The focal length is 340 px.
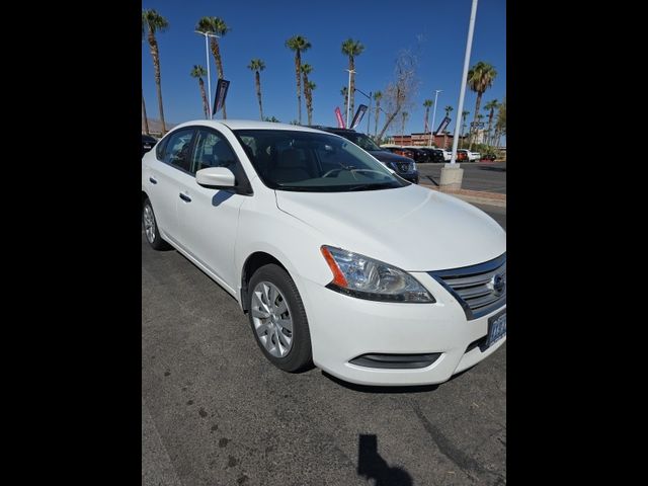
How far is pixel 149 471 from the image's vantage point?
4.75 ft

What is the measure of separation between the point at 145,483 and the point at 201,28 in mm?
35000

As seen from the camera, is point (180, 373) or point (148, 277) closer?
point (180, 373)

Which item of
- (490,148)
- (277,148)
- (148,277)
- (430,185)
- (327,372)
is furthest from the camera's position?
(490,148)

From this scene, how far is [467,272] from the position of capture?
67.9 inches

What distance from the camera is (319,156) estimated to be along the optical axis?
2969 millimetres

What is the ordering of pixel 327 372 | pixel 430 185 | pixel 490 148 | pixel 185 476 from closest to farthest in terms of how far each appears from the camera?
1. pixel 185 476
2. pixel 327 372
3. pixel 430 185
4. pixel 490 148

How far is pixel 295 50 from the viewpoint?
33.9 meters

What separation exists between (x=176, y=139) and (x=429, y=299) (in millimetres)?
3090

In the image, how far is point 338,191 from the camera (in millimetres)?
2379

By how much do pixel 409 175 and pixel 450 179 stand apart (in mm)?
2122

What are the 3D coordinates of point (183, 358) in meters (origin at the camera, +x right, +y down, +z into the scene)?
(-0.90, 0.75, 2.20)

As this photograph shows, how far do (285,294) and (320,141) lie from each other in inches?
68.9

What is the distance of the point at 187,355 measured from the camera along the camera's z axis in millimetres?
2234

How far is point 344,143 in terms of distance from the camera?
131 inches

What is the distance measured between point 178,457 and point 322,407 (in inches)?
28.3

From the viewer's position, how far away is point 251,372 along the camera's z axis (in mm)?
2100

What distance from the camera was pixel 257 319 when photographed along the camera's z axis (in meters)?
2.19

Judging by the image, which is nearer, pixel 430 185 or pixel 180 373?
pixel 180 373

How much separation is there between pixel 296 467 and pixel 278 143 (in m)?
2.24

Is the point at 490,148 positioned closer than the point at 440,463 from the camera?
No

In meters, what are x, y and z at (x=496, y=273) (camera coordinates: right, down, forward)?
(0.93, 0.17, 1.84)

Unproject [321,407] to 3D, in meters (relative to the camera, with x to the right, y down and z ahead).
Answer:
(-0.01, 0.89, 1.84)
